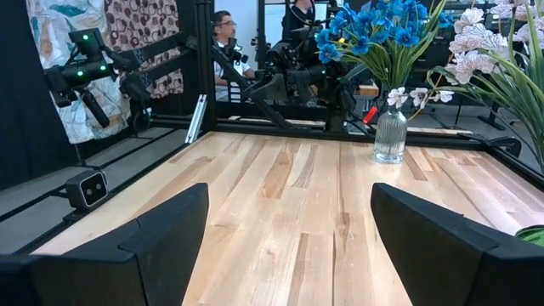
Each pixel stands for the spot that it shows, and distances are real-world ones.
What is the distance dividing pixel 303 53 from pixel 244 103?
1.008 feet

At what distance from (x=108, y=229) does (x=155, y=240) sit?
1.259 ft

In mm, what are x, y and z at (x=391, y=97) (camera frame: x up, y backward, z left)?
(83, -434, -191)

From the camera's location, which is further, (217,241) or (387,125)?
(387,125)

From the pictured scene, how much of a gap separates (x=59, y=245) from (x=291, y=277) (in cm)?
30.1

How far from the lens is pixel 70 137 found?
221.4 cm

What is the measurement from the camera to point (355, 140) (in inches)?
28.51

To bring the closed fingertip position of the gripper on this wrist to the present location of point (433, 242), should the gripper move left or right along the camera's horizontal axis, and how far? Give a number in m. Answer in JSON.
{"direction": "right", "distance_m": 0.033}

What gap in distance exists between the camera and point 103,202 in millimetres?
440

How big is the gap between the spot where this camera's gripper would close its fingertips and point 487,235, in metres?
0.06

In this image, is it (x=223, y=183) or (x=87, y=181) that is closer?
(x=87, y=181)

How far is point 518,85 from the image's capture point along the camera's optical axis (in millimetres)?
282

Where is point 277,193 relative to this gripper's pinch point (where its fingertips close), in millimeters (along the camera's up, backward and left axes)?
(-56, -365, -2)

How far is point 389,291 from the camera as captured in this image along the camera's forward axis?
28.4 centimetres

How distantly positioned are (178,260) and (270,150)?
1.952ft

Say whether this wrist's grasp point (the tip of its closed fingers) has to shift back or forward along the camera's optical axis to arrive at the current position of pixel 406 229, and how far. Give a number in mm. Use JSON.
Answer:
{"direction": "back", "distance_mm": 25}

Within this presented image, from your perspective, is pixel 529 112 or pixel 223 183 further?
pixel 223 183

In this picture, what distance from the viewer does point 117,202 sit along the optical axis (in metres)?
0.45

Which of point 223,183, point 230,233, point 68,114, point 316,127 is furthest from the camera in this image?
point 68,114

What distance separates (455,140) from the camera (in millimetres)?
679

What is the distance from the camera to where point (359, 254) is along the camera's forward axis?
33.5 cm

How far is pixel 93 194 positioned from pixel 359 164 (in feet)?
1.61

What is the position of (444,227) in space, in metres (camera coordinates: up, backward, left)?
(-0.020, -0.069, -0.044)

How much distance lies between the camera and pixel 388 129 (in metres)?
0.58

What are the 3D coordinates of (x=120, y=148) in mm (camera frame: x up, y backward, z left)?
(17, -2731, 1496)

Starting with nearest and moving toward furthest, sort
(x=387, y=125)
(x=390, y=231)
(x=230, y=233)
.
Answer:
(x=390, y=231)
(x=230, y=233)
(x=387, y=125)

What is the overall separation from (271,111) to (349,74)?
0.739 feet
